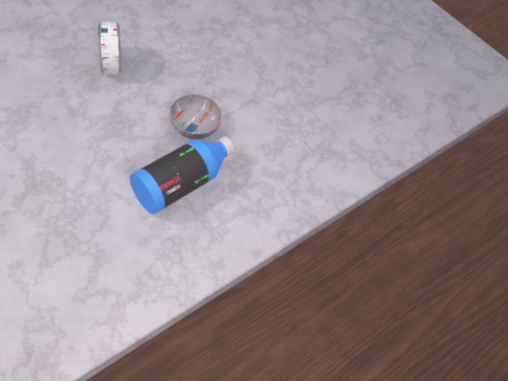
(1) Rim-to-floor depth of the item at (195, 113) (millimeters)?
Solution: 22 millimetres
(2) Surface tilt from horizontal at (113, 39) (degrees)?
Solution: 28°
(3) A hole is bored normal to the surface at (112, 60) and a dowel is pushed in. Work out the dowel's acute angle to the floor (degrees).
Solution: 14°
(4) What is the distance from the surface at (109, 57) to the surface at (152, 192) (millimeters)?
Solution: 270 millimetres
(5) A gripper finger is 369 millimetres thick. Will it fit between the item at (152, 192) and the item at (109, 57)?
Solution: no
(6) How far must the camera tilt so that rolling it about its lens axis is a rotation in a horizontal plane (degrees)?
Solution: 35°
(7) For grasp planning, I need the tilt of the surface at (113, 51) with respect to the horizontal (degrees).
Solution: 54°
